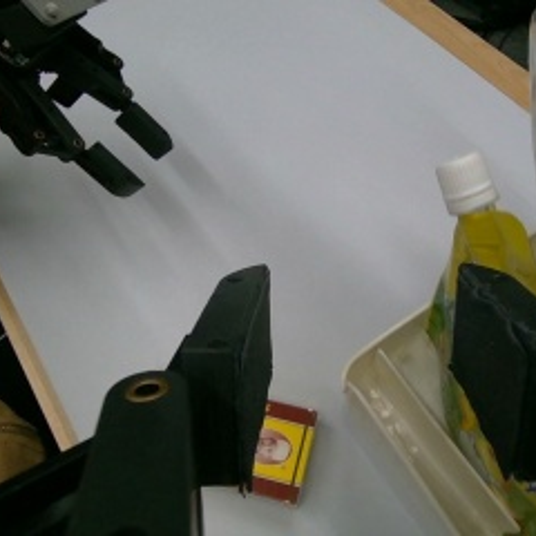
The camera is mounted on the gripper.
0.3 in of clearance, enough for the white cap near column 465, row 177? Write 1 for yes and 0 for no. 0
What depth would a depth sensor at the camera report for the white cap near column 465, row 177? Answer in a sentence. Measured from the camera, the white cap near column 465, row 177 is 7.6 in away.
